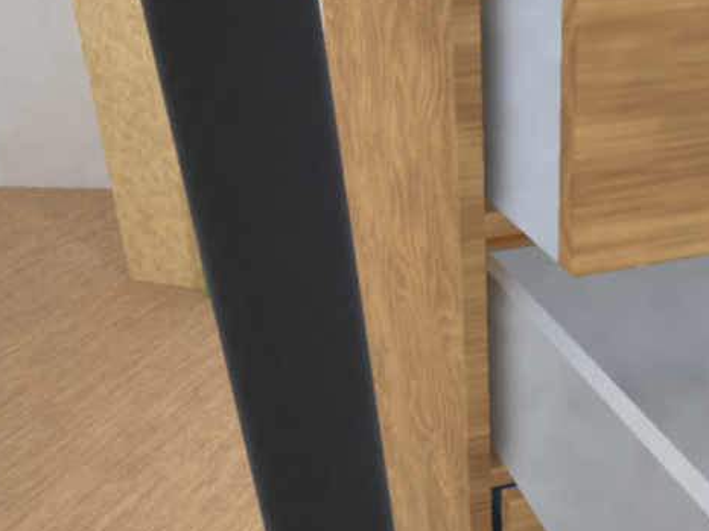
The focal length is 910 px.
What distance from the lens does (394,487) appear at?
63.1 cm

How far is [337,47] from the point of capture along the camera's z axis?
0.582 meters

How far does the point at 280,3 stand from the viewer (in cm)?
21.8

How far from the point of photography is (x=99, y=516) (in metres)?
2.227

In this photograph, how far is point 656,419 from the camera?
1.450ft

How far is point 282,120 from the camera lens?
227 mm

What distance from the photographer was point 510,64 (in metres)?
0.339

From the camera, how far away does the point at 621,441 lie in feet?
0.950
